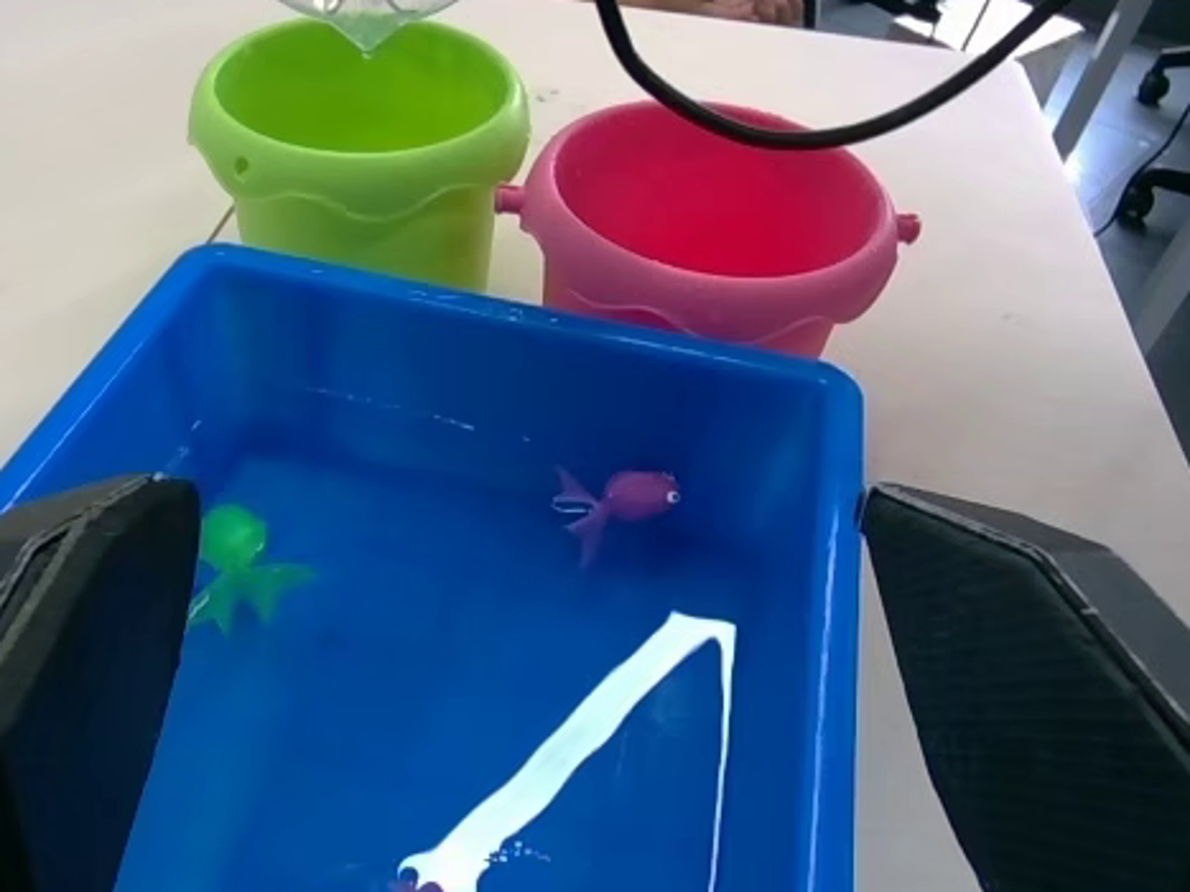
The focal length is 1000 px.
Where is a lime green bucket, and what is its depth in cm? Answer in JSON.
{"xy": [360, 159], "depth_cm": 31.7}
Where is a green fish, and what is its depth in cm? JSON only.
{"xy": [235, 533], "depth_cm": 30.1}
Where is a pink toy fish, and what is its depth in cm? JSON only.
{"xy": [638, 495], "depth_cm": 31.7}
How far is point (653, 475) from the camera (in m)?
0.312
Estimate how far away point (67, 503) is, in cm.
8.5
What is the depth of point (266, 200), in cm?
32.9
